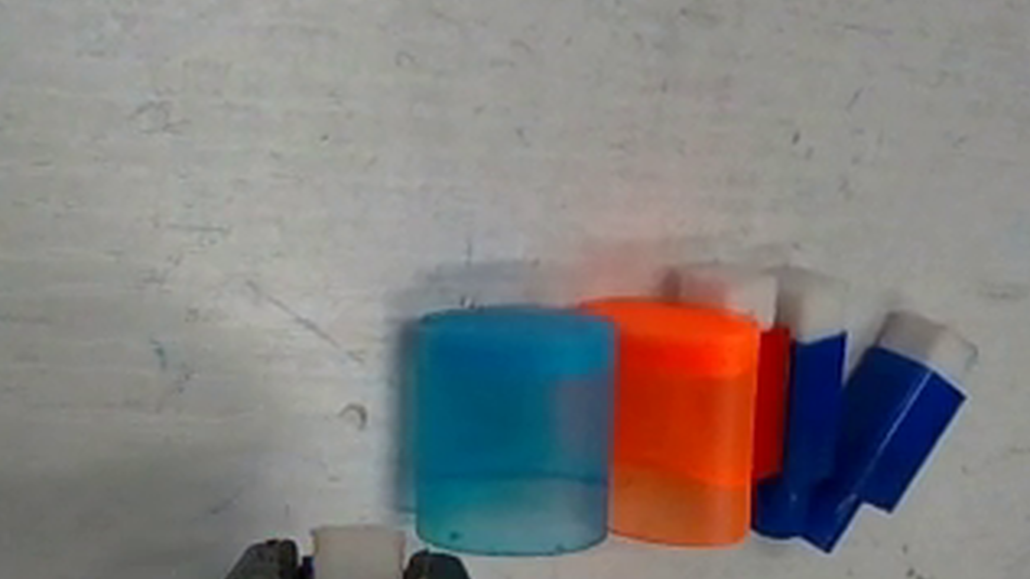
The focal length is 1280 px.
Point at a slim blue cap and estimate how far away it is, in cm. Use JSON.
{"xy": [508, 378], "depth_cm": 16.5}
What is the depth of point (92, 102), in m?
0.144
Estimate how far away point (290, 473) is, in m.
0.171
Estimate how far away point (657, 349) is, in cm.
16.9
